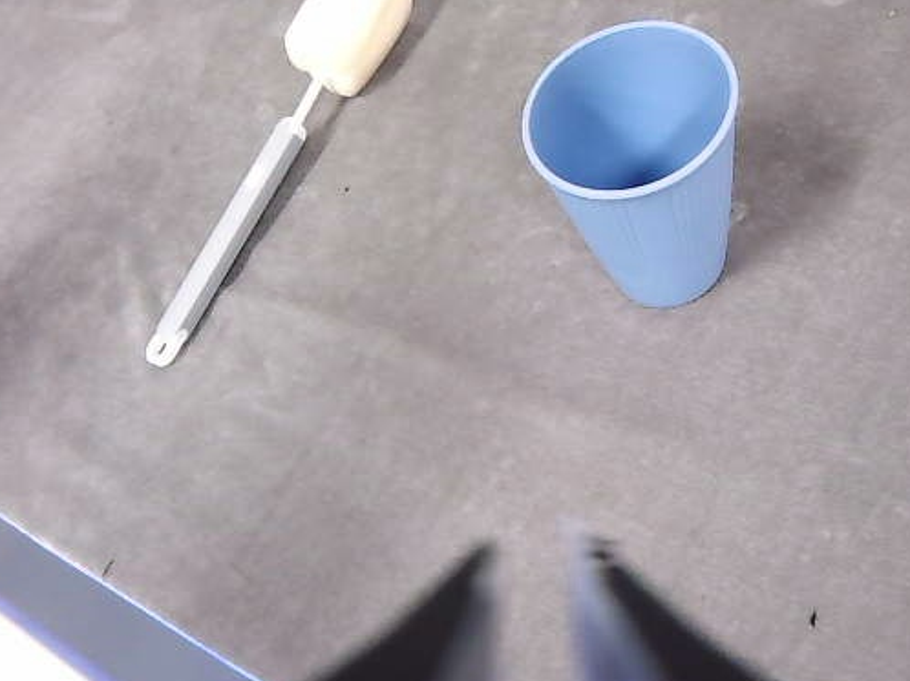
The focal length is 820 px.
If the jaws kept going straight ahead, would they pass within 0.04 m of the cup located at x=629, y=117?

No

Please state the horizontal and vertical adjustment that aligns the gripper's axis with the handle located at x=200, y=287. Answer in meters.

0.200 m to the left; 0.043 m down

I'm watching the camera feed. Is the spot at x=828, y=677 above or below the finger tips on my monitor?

Below

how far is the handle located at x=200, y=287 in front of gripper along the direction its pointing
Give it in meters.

0.365 m

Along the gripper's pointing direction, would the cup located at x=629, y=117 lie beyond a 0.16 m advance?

Yes

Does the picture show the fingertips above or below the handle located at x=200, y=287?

Below

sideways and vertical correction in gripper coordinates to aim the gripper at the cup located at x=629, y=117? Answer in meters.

0.040 m to the right; 0.056 m up

